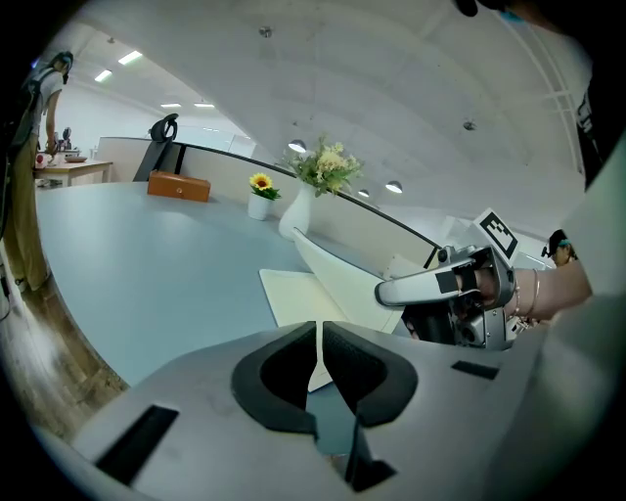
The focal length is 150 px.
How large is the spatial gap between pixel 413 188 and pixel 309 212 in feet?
16.54

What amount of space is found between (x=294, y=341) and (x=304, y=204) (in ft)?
1.49

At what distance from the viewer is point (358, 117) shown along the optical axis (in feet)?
9.91

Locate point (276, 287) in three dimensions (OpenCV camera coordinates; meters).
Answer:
(-0.066, 0.062, 0.234)

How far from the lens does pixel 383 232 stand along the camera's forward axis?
832mm

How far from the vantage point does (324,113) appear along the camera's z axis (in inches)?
129.11

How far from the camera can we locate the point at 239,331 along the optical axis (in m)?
0.14

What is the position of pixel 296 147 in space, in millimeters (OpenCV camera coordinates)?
(-558, -2925, 3716)

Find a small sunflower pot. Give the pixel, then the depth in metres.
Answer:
(258, 201), 0.544 metres

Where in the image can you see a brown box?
[178,185]

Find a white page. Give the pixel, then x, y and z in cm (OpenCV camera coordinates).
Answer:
(293, 294), at (-3.6, 7.2, 23.2)

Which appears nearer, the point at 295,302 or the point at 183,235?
the point at 295,302

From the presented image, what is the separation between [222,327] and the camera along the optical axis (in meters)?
0.14

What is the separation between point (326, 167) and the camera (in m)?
0.39

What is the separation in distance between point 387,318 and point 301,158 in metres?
0.47

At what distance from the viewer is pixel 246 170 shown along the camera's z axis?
2.325 ft

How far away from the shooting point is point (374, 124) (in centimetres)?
301.3

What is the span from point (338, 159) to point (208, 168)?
78.0cm

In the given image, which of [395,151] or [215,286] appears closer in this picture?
[215,286]

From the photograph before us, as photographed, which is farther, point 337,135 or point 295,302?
point 337,135
